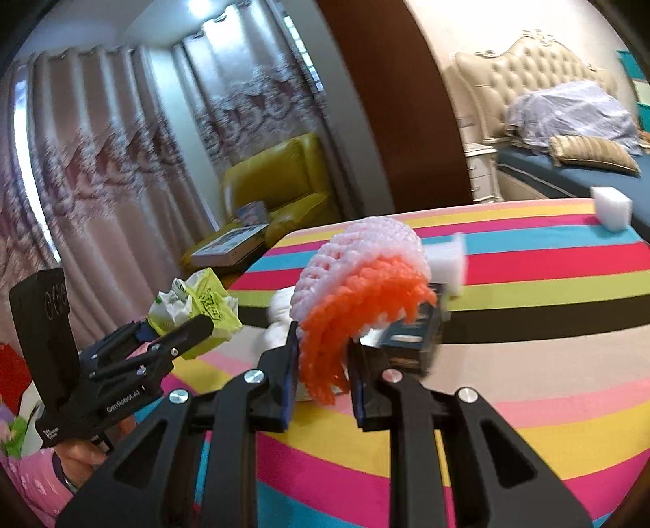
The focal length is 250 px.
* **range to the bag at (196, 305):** 6.5in
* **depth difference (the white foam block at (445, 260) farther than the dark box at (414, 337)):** 2.1in
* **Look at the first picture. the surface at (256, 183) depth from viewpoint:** 61.8in
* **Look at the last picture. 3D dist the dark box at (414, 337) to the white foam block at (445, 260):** 3.8in
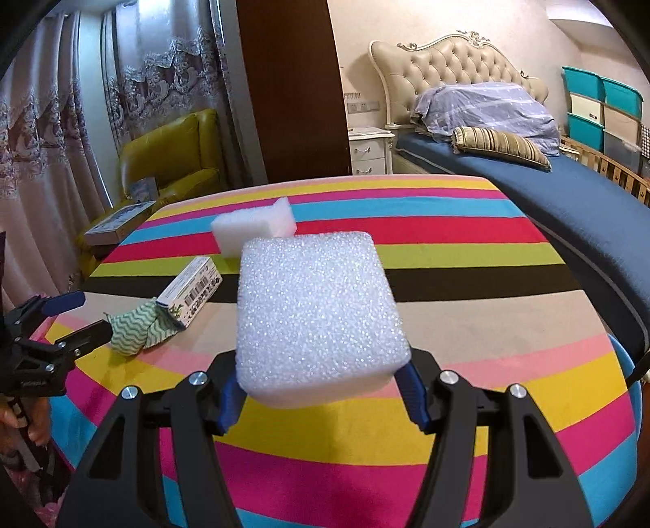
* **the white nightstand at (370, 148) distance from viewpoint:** 56.5in
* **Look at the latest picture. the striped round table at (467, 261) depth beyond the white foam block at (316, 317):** 5.4in
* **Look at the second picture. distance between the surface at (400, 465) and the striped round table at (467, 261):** 7.6in
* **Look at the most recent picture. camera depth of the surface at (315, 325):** 3.2in
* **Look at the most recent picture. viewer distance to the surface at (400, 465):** 3.9in
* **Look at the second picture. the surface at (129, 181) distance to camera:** 49.6in
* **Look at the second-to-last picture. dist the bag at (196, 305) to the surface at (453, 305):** 9.5in
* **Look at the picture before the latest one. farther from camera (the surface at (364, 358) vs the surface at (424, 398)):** the surface at (364, 358)
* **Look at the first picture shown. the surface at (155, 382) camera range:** 4.1in
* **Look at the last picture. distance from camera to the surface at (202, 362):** 6.8in
